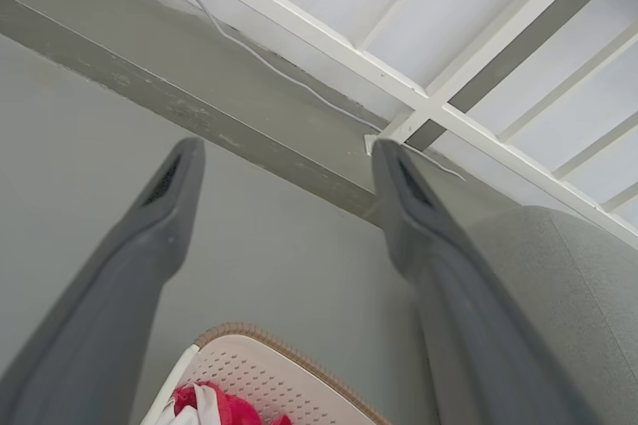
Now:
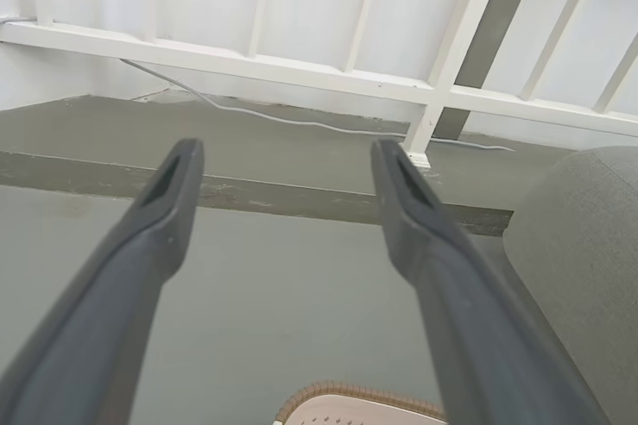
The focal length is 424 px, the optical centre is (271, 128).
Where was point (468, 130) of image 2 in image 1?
[434, 147]
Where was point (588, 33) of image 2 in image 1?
[578, 105]
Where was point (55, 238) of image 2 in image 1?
[17, 96]
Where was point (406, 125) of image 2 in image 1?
[384, 121]
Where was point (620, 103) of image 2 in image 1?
[576, 177]
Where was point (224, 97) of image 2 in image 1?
[227, 25]
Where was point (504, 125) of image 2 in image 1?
[468, 157]
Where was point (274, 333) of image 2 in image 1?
[203, 263]
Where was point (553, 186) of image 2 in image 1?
[501, 227]
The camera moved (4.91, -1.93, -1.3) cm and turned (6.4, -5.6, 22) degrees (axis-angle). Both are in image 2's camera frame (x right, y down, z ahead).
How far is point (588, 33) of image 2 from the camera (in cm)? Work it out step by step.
Same point in image 1: (578, 105)
Lens distortion: too large to triangulate
Estimated depth ≈ 98.5 cm
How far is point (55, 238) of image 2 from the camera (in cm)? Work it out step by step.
Same point in image 1: (17, 96)
Lens distortion: small
Without the rotation = (17, 96) rotated by (-6.4, 5.6, -22) degrees = (82, 229)
Disparity in x = 82 - 55 = 27 px
Pixels from centre = 82 - 271 = -189 px
Depth = (focal length * move right - pixels from centre * move ahead) / disparity = (424 * 4.91 - (-189) * (-1.3)) / 27 = (2081.84 - 245.7) / 27 = 1836.14 / 27 = 68.0 cm
